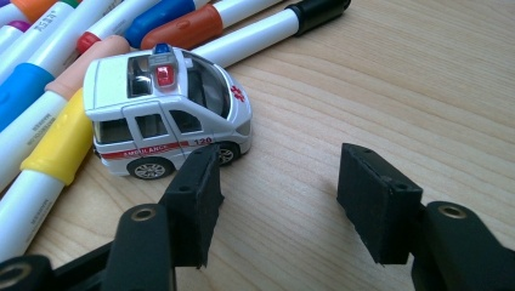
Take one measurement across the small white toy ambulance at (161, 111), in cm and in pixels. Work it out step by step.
Physical size ≈ 5.8 cm
Endpoints: (93, 126), (245, 94)
Apparent size = √((245 - 93)² + (126 - 94)²) = 155 px
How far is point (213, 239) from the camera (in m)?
0.10
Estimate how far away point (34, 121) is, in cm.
11.0
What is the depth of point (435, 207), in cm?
6.3
